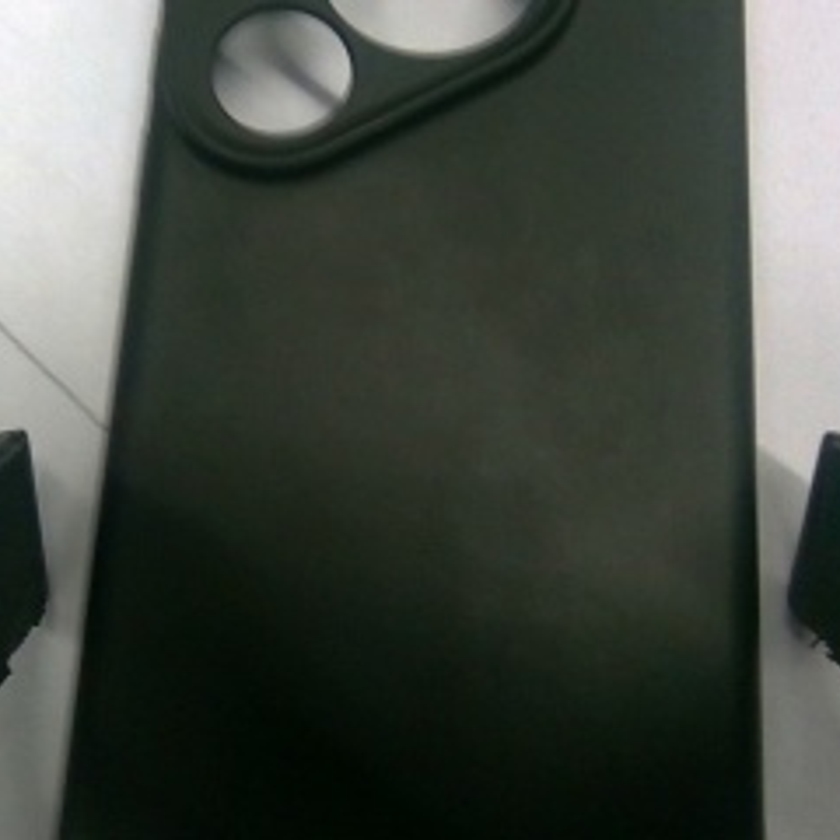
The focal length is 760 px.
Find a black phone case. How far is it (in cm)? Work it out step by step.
Location: (425, 617)
Opposite edges: (113, 420), (750, 420)
Size in the image = 750 − 113 = 637 px
Actual size ≈ 7.1 cm
Depth = focal length × actual size / size in the image = 760 × 7.1 / 637 = 8.5 cm
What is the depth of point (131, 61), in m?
0.110
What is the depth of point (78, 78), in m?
0.109
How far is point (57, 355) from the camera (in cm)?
10.2
